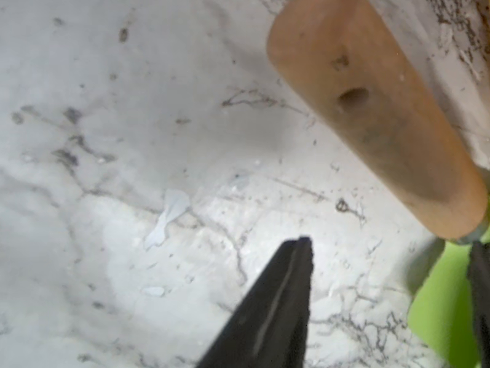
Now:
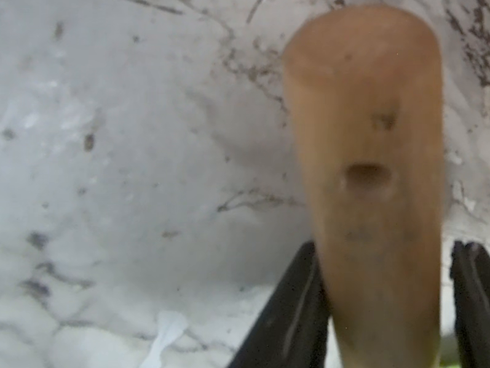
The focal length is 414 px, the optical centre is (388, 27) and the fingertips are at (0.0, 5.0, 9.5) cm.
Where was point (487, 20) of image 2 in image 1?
out of view
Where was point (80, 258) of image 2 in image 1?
[106, 135]
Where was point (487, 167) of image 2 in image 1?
[440, 91]
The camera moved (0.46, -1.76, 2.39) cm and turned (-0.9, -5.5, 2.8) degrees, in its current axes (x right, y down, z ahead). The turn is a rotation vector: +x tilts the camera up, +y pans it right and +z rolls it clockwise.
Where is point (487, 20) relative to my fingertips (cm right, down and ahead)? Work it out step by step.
Match in image 1: out of view, so can't triangulate
Depth by eye ≈ 9.7 cm
Right of the camera = (x - centre x) * depth / focal length = (487 - 388) * 9.7 / 414 = 2.3 cm
Down from the camera = (y - centre y) * depth / focal length = (20 - 27) * 9.7 / 414 = -0.2 cm
Offset = (right, down, depth) - fingertips = (2.3, -0.2, 9.7) - (0.0, 5.0, 9.5) = (2.3, -5.2, 0.2) cm
Between the fingers? no
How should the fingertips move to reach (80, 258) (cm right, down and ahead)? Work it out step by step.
Match in image 1: (106, 135)
Lens distortion: small
Without the rotation = (106, 135) rotated by (0.9, 5.5, -2.8) degrees = (167, 134)
Disparity in y = 134 - 258 = -124 px
Pixels from centre = 134 - 27 = 107 px
Depth = (focal length * move down - pixels from centre * move ahead) / disparity = (414 * (-1.76) - 107 * 2.39) / (-124) = (-728.64 - 255.73) / (-124) = -984.37 / (-124) = 7.9 cm
Right of the camera ≈ -5.9 cm
Down from the camera ≈ 4.2 cm
Offset = (right, down, depth) - fingertips = (-5.9, 4.2, 7.9) - (0.0, 5.0, 9.5) = (-5.9, -0.8, -1.6) cm
Between the fingers? no
